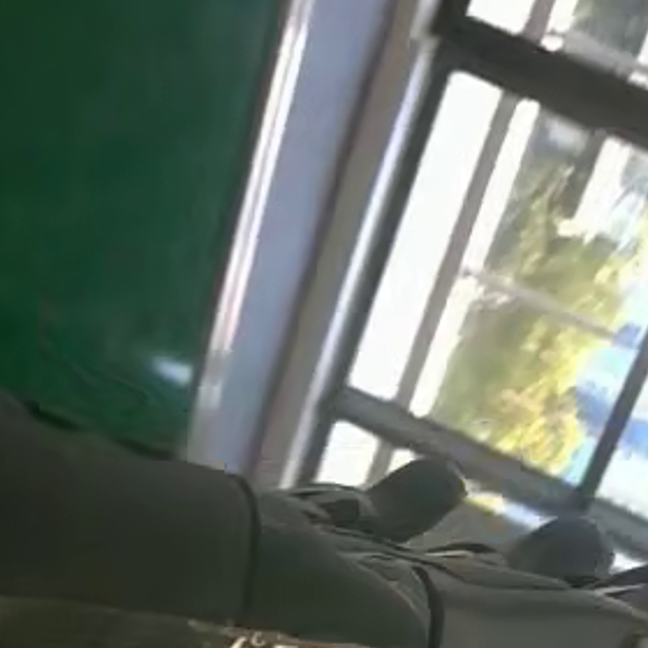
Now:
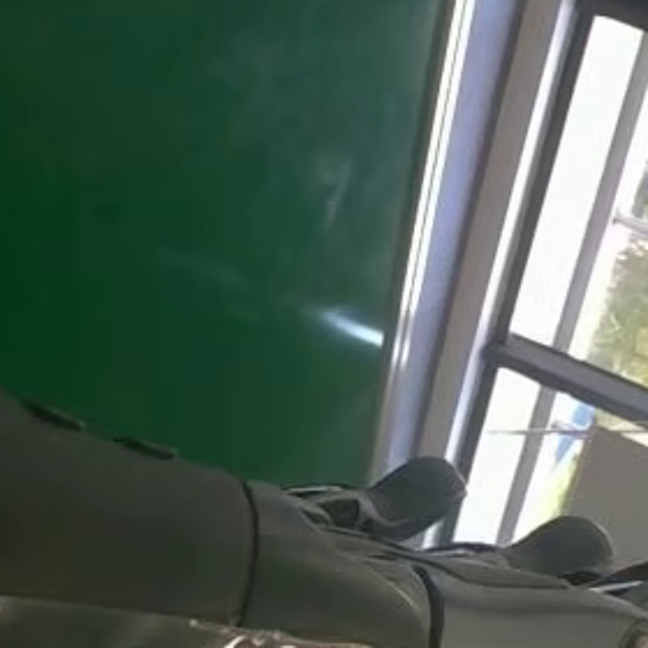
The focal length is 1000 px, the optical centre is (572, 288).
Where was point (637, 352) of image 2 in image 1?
[486, 407]
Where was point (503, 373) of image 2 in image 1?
[339, 428]
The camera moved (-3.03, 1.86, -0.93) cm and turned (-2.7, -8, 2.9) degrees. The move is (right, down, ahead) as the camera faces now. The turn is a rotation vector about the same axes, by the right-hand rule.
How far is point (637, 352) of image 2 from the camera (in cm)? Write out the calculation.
Match in image 1: (486, 407)
Lens distortion: small
With the camera's turn undone = (486, 407) rotated by (2.7, 8, -2.9) degrees = (631, 360)
Parallax in y = 360 − 352 = 8 px, too small to triangulate
Estimated depth ≈ 267.5 cm
